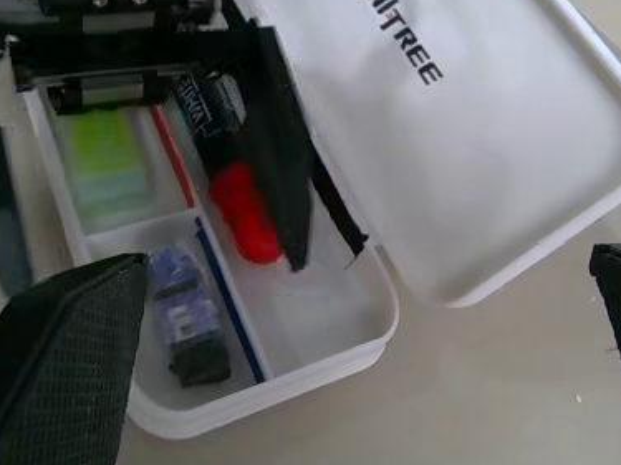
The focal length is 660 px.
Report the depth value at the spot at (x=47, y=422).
about 7 cm

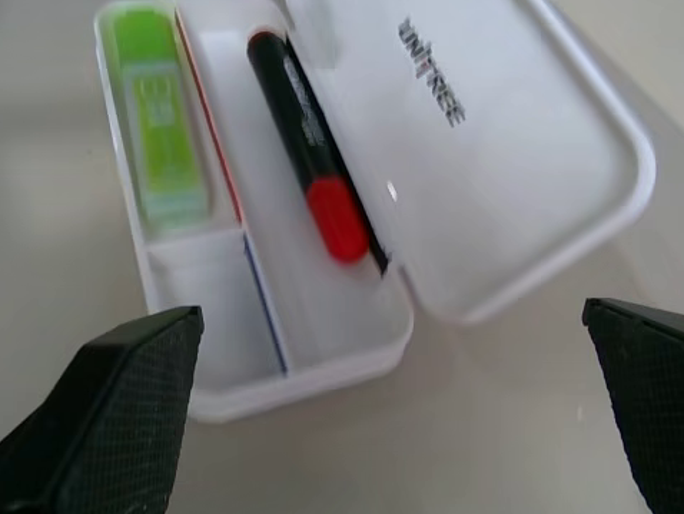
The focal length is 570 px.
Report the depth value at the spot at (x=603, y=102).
about 16 cm

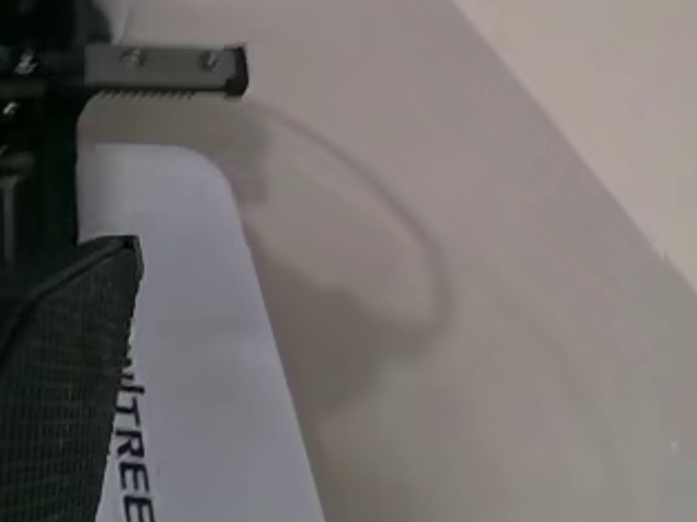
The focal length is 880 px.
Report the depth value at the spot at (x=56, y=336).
about 8 cm

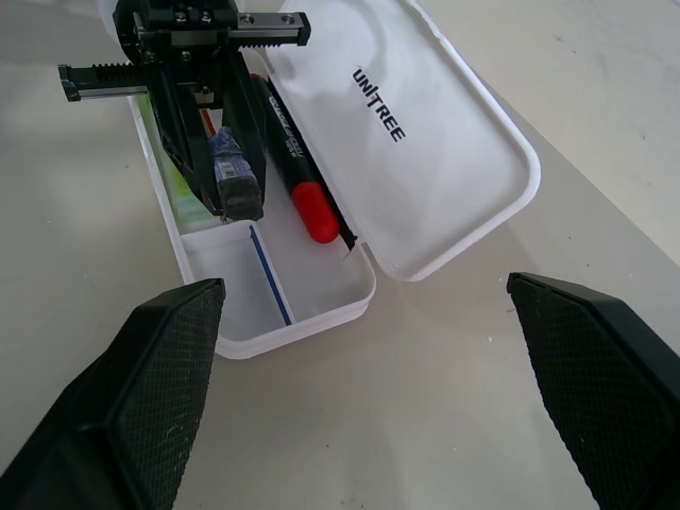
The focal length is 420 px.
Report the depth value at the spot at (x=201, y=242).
about 23 cm

